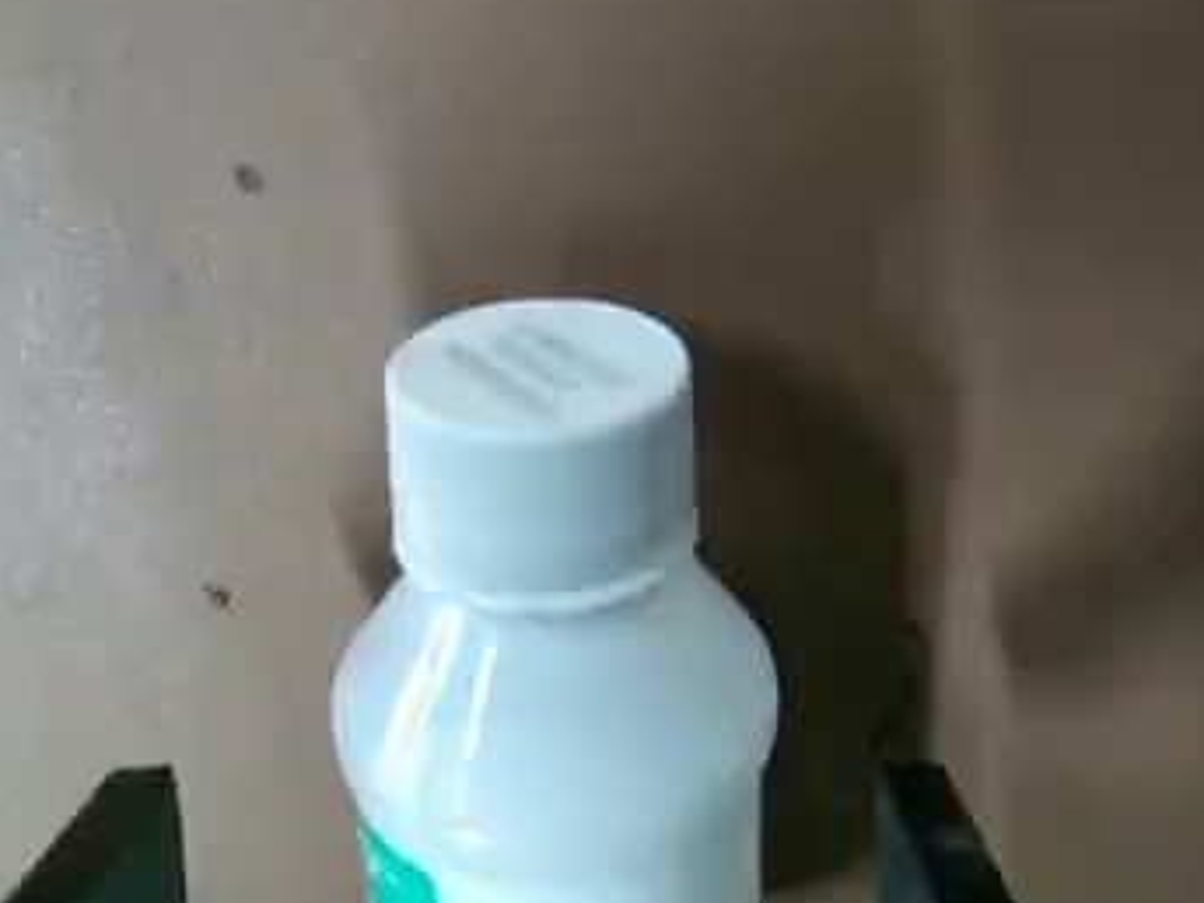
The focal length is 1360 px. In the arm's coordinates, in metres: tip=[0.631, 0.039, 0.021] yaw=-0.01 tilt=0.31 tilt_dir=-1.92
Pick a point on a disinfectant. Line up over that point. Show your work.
Disinfectant: pixel (547, 768)
Going straight down, the gripper lands at: (539, 792)
Gap right in the image ~ 0.006 m
Gap up in the image ~ 0.025 m
Image right, in the arm's axes = (cos(yaw), sin(yaw)) = (cos(-0.01), sin(-0.01)) = (1.000, -0.010)
Image up, in the arm's axes = (-sin(yaw), cos(yaw)) = (0.010, 1.000)
Move = gap right * image right + gap up * image up = 0.006 * (1.000, -0.010) + 0.025 * (0.010, 1.000) = (0.006, 0.025) m
Goal = tip + move = (0.631, 0.039) + (0.006, 0.025) = (0.637, 0.064) m
Distance to move = sqrt(0.006**2 + 0.025**2) = 0.026 m
Lined up before the move (within 0.02 m)? 0.026 >= 0.02, so no
